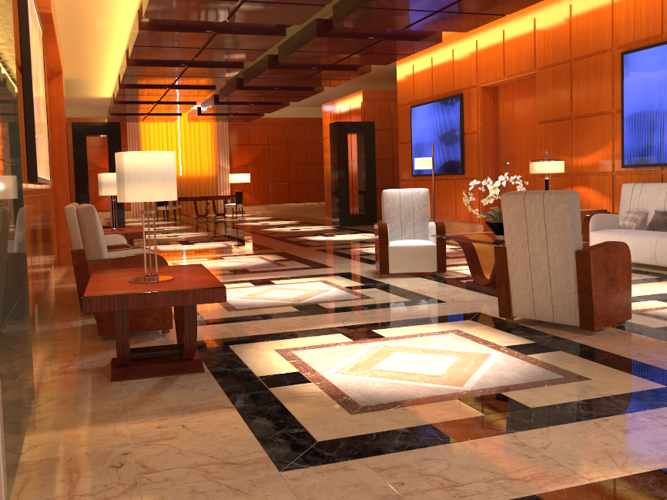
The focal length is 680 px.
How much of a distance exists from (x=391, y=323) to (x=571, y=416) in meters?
2.14

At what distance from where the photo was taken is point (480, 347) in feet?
14.2

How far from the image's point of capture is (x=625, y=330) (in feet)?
15.5

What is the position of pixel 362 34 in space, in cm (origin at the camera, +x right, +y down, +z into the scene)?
(45, -337, 1057)

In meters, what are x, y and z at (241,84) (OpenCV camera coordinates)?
(-2.15, -3.87, 15.75)

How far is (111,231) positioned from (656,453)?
23.4ft

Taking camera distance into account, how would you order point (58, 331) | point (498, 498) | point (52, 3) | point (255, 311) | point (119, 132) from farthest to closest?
point (119, 132) > point (52, 3) > point (255, 311) > point (58, 331) > point (498, 498)

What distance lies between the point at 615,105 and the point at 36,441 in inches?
322

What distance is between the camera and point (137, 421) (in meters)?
3.14

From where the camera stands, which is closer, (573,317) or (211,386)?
(211,386)

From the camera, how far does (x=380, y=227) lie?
7.51 metres

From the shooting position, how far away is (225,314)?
5.65 meters

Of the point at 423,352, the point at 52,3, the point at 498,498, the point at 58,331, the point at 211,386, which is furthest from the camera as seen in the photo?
the point at 52,3

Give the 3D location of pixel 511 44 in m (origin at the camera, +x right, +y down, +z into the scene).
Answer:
(2.83, -3.27, 10.83)

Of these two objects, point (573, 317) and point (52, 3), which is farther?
point (52, 3)

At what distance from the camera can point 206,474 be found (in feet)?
8.34

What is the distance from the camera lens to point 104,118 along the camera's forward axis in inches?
987

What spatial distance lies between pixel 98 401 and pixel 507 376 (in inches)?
83.9

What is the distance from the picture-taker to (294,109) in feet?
90.6

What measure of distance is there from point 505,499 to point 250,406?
140 cm

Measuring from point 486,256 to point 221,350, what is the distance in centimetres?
325

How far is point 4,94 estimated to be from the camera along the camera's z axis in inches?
110
